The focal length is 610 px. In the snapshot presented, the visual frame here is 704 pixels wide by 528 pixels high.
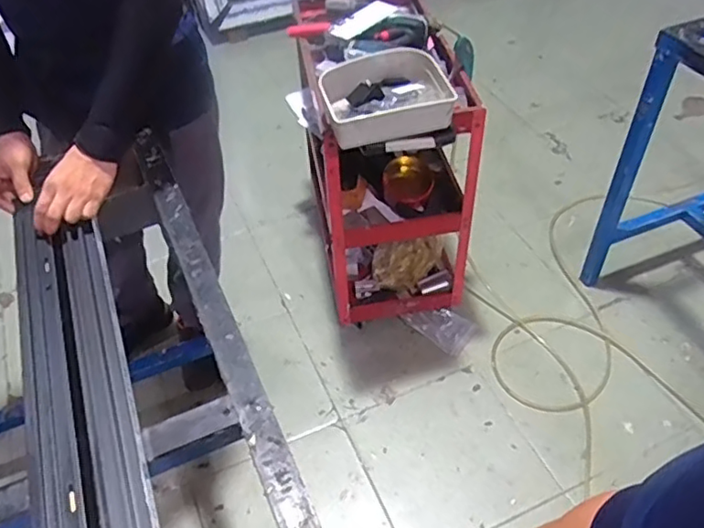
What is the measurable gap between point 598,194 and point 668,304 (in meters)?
0.50

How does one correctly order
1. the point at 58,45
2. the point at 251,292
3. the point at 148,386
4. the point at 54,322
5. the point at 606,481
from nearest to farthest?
the point at 54,322, the point at 58,45, the point at 606,481, the point at 148,386, the point at 251,292

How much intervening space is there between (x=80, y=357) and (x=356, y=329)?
1.09m

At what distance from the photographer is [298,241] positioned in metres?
2.03

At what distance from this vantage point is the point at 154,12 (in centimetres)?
98.0

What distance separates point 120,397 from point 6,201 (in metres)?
0.47

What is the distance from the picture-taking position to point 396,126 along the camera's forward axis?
127.8 centimetres

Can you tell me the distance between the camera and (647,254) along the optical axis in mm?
1806

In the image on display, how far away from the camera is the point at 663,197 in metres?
2.14

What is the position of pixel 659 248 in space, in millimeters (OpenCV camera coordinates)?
(905, -44, 1804)

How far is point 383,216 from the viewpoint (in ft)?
5.32

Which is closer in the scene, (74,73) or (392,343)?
(74,73)

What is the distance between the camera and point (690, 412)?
1.56m

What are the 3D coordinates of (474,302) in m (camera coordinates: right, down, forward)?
(0.374, 0.118, 1.865)

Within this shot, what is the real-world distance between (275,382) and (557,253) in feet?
3.20

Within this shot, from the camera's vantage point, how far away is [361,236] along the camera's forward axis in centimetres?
156.0

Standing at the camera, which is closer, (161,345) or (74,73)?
(74,73)

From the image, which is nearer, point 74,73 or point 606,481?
point 74,73

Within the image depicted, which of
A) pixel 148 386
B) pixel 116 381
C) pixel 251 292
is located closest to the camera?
pixel 116 381

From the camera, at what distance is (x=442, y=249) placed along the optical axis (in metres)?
1.82

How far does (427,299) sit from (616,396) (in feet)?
1.83

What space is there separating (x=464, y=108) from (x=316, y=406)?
0.85 meters

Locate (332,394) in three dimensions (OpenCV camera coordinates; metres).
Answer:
(-0.053, 0.354, 1.666)
